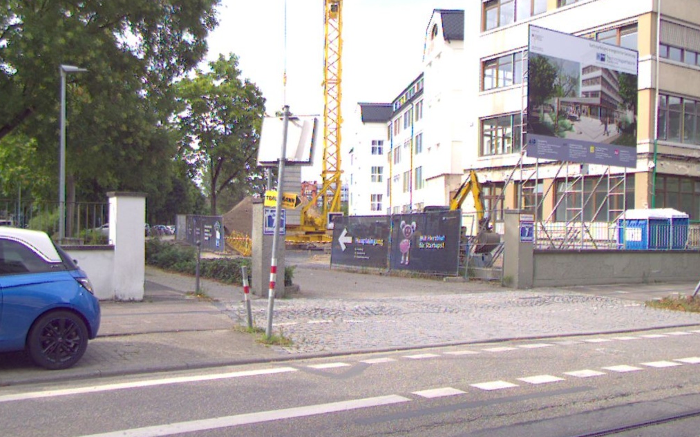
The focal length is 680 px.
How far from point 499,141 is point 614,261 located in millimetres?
30241

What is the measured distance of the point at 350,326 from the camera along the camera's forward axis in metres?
10.5

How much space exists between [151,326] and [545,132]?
45.3ft

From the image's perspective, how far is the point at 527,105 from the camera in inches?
761

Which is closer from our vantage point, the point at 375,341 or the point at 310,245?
the point at 375,341

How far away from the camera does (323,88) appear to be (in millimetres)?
42564

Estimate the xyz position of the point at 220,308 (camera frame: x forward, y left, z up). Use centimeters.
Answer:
(1130, 221, -147)

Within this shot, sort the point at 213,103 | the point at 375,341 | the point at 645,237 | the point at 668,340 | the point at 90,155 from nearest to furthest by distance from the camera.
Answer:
1. the point at 375,341
2. the point at 668,340
3. the point at 645,237
4. the point at 90,155
5. the point at 213,103

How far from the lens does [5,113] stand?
19.6 meters

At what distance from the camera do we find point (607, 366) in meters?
8.03

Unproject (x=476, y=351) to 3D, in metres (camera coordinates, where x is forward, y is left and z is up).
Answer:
(8.87, -1.57, -1.62)

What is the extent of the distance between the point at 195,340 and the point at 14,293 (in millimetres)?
2612

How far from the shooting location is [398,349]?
28.6ft

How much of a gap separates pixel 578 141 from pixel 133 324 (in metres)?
15.3

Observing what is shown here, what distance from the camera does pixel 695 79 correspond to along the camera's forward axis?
40.3 metres

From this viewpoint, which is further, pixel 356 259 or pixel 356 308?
pixel 356 259

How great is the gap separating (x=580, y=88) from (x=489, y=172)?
25305mm

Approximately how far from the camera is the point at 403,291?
1517 centimetres

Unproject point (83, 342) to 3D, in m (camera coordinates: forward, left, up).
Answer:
(8.06, 3.29, -1.48)

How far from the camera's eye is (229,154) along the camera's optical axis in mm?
40457

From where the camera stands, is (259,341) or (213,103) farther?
(213,103)

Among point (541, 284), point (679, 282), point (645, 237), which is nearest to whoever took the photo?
point (541, 284)

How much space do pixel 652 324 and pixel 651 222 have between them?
41.7ft
